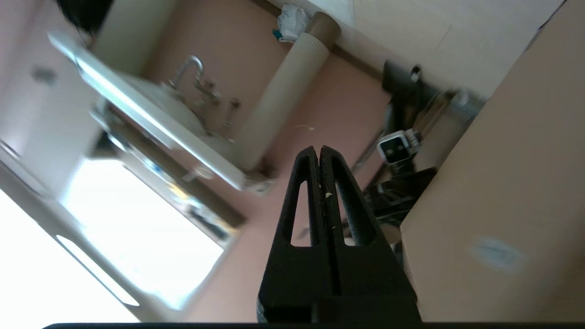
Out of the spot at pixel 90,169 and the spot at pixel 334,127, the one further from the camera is the spot at pixel 90,169.
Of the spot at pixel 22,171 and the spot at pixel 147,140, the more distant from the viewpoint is the spot at pixel 22,171.
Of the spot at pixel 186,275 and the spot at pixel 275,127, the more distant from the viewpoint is the spot at pixel 186,275.
